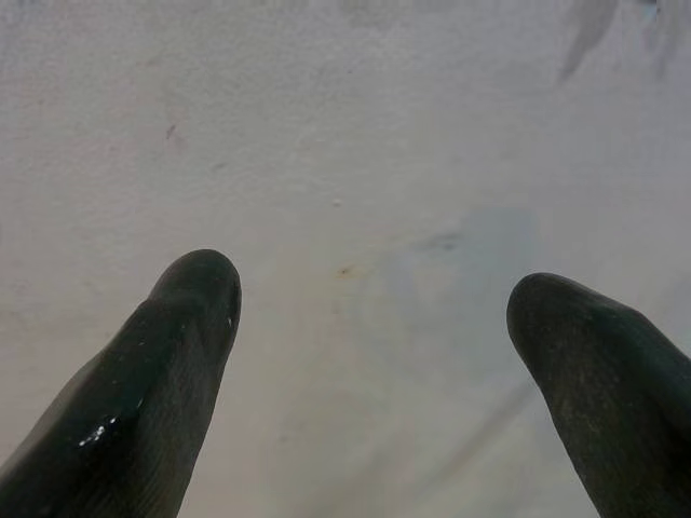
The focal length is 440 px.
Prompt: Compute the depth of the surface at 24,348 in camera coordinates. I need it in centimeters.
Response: 33.3 cm

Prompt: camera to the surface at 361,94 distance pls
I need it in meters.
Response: 0.232 m

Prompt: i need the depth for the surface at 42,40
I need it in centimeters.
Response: 20.4 cm

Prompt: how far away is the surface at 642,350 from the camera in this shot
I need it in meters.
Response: 0.067 m

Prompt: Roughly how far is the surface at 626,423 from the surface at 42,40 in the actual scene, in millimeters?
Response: 262 mm

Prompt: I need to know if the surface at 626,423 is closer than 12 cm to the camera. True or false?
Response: true

